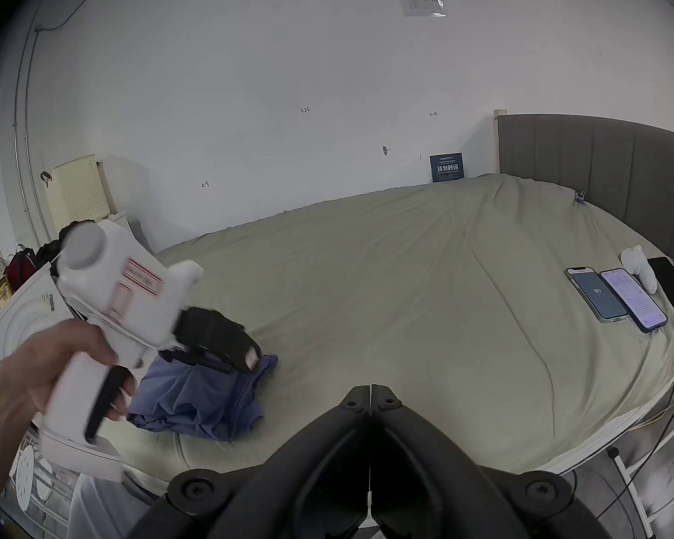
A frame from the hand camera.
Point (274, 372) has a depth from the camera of 34 centimeters.
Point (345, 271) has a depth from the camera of 53 centimeters.
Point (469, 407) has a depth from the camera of 22 centimeters.
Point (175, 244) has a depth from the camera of 146 centimeters.
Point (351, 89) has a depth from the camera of 102 centimeters.
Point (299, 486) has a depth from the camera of 5 centimeters.
